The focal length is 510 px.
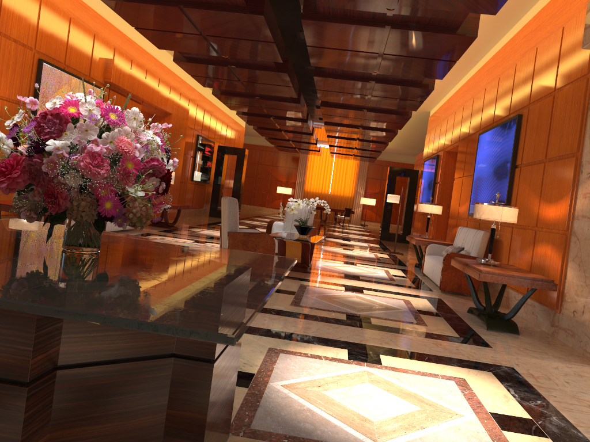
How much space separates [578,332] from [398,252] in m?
7.70

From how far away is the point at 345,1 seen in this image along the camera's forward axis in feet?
19.3

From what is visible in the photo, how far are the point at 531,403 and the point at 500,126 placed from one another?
540 centimetres

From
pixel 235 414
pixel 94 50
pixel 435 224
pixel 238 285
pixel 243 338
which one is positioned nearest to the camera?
pixel 238 285

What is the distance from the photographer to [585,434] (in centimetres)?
276

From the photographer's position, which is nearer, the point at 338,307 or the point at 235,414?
the point at 235,414

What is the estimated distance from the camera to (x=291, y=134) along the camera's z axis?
18346 mm

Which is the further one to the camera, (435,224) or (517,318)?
(435,224)

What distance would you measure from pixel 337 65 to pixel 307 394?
6418 mm

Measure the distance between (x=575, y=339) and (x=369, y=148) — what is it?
1505 cm

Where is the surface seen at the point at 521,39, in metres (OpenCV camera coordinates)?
(3.33, -2.36, 7.51)

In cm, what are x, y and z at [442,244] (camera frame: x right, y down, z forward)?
(262, 78, 906)

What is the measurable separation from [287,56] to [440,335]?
8254mm

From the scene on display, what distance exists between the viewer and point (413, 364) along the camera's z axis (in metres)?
3.63

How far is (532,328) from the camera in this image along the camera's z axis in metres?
5.46

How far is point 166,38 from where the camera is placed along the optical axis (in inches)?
316

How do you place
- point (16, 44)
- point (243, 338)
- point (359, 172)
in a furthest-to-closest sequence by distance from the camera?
point (359, 172)
point (16, 44)
point (243, 338)

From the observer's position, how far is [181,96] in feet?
45.3

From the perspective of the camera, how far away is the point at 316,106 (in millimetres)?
17136

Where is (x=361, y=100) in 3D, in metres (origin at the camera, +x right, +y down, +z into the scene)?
(1.41, -2.12, 10.81)

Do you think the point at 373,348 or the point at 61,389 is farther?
the point at 373,348

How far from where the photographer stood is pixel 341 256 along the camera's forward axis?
33.5 feet

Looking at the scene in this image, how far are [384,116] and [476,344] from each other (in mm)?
8580
